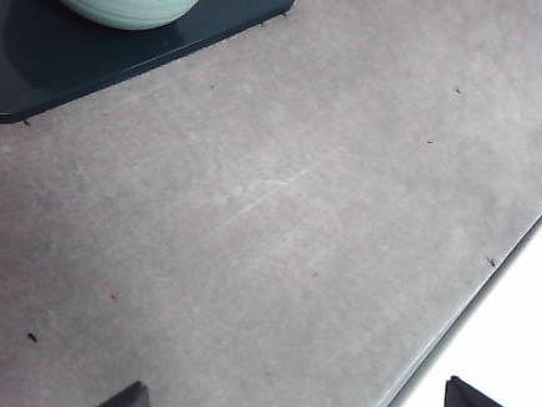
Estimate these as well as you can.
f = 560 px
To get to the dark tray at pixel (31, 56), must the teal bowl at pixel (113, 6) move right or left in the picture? left
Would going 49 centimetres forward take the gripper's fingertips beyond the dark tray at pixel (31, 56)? yes
